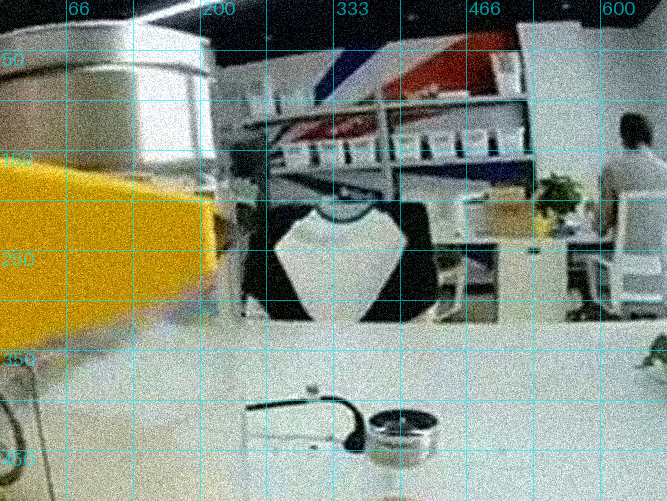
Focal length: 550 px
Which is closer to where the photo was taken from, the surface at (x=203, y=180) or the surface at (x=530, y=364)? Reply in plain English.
Of the two, the surface at (x=203, y=180) and the surface at (x=530, y=364), the one nearest the camera is the surface at (x=203, y=180).
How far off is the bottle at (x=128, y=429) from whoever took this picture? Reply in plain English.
Seen from the camera, the bottle at (x=128, y=429) lies at a depth of 7.4 centimetres.
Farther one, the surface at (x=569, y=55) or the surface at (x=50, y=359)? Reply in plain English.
Of the surface at (x=569, y=55) and the surface at (x=50, y=359), the one with the larger depth is the surface at (x=569, y=55).
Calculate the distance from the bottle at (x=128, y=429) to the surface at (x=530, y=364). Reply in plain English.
The distance separating the bottle at (x=128, y=429) and the surface at (x=530, y=364) is roughly 89.2 centimetres.
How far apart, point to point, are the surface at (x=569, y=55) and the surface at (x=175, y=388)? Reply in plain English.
The estimated distance from the surface at (x=175, y=388) to the surface at (x=569, y=55) is 543.3 centimetres.
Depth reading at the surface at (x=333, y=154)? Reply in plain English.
Measured from the camera, the surface at (x=333, y=154) is 531.2 centimetres away.
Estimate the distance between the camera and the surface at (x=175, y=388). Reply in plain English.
Relative to the camera, the surface at (x=175, y=388) sits at a depth of 7.7 centimetres.
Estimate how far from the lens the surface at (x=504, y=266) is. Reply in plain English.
The surface at (x=504, y=266) appears at a camera distance of 279.3 centimetres.
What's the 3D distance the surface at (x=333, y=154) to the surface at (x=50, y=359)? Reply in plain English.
The estimated distance from the surface at (x=50, y=359) to the surface at (x=333, y=154) is 532.7 centimetres.
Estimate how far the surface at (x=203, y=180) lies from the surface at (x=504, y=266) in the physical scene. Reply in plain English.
The 3D distance between the surface at (x=504, y=266) and the surface at (x=203, y=180) comes to 287.4 centimetres.
